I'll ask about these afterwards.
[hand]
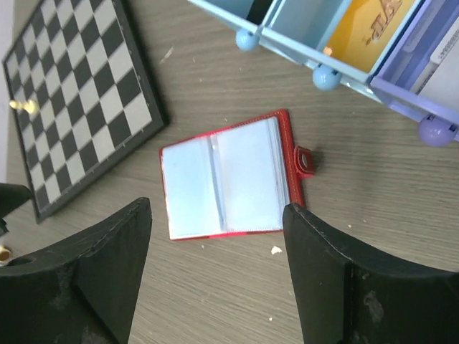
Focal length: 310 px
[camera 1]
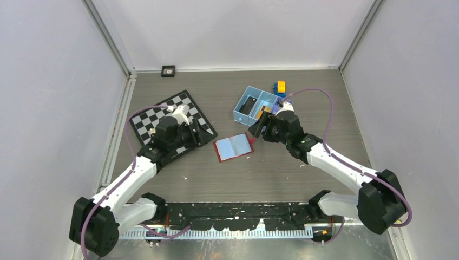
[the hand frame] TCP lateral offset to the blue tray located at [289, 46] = Right: 0.043 m.
